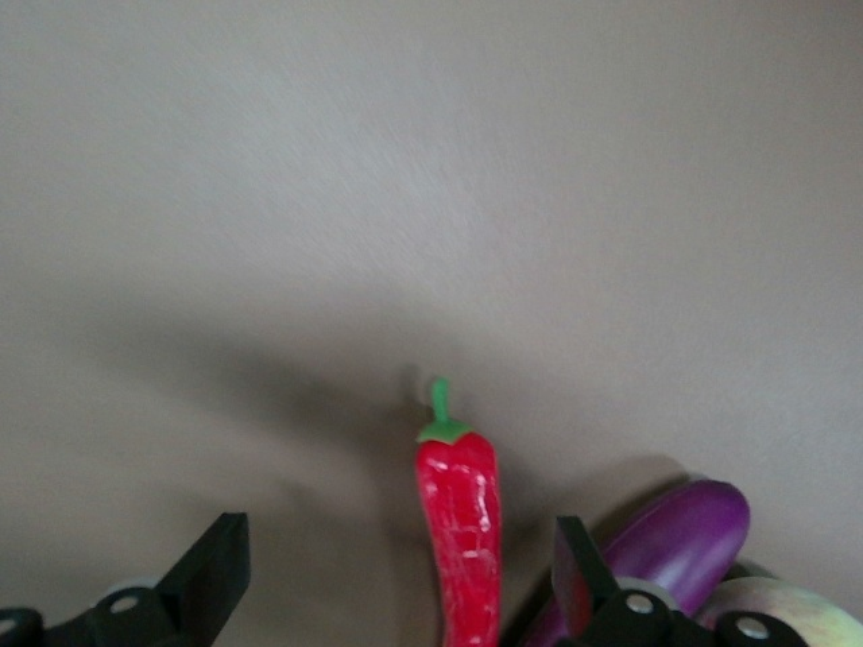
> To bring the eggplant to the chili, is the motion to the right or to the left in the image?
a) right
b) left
b)
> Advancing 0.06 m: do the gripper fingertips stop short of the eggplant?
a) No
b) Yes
a)
